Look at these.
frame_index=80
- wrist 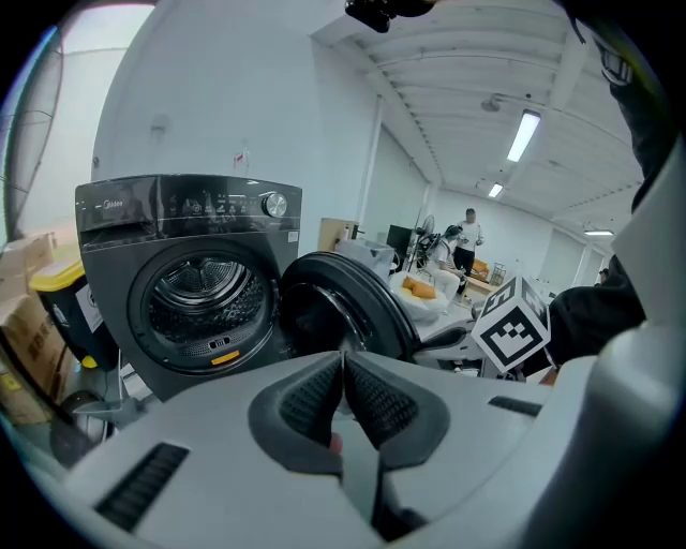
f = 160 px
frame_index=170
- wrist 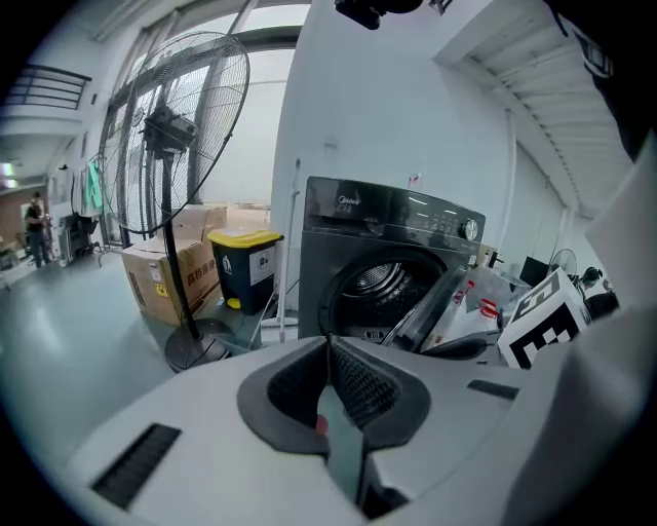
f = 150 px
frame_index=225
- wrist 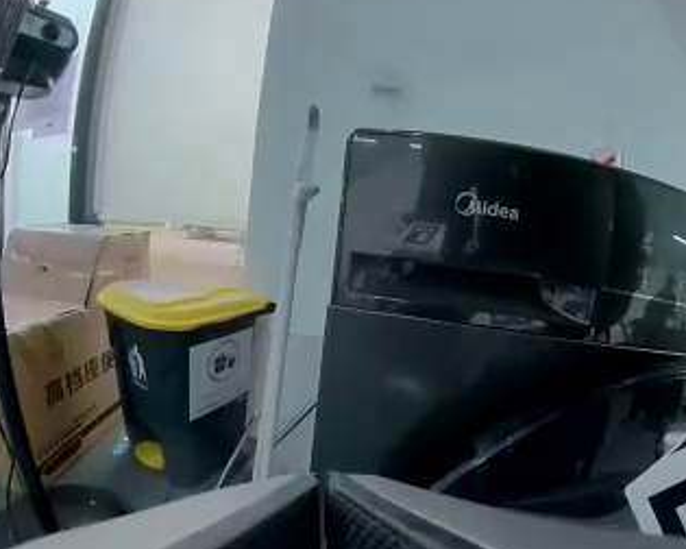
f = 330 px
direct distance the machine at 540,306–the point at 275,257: 87.9 cm
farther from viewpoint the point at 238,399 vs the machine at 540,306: the point at 238,399
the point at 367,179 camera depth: 24.2 cm
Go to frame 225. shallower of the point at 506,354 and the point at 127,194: the point at 506,354
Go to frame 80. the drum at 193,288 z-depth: 57.6 cm
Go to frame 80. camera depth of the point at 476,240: 278.9 cm
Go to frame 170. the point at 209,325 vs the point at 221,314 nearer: the point at 209,325
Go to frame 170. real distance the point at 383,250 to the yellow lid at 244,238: 77.3 cm
